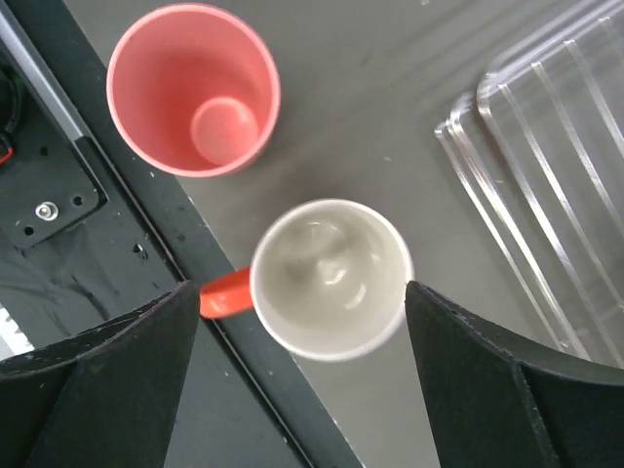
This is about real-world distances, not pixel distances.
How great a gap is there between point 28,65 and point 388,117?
0.26m

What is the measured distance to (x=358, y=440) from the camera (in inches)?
12.20

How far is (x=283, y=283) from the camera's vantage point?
291mm

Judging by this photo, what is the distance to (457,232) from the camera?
0.30 meters

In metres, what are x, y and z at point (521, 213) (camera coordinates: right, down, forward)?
(0.166, -0.019, 0.301)

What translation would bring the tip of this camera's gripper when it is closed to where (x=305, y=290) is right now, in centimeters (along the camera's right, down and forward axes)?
(-0.1, 2.0, 14.5)

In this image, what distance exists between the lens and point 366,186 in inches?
11.40

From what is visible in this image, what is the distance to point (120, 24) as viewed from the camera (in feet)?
0.87

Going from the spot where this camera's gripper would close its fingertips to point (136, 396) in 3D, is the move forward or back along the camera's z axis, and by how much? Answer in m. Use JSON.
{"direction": "back", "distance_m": 0.055}

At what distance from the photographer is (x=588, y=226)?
0.31m

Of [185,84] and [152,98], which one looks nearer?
[152,98]

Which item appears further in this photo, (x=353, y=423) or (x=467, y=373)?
(x=353, y=423)

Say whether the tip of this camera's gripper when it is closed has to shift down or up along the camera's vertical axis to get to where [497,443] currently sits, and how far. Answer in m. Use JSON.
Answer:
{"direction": "down", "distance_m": 0.023}

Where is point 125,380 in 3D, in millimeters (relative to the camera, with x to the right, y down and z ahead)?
(-43, 33, 88)

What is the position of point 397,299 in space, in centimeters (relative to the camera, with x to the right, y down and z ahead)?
(4.4, 3.3, 19.9)

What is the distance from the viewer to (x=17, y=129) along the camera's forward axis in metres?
0.26

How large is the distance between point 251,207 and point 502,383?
0.754 ft

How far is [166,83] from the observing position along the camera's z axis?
0.693ft

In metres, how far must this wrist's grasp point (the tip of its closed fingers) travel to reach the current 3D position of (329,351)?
0.06

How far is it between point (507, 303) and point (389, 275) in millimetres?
155

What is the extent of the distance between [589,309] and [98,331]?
361 mm

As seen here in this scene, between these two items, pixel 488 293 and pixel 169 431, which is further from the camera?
pixel 488 293

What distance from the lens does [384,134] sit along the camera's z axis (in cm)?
28.7

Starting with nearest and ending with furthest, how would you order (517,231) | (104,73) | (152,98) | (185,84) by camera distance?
1. (152,98)
2. (185,84)
3. (104,73)
4. (517,231)

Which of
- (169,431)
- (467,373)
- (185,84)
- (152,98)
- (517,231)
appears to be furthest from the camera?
(517,231)

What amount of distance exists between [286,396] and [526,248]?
22.7 cm

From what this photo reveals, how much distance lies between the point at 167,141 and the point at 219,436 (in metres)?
0.22
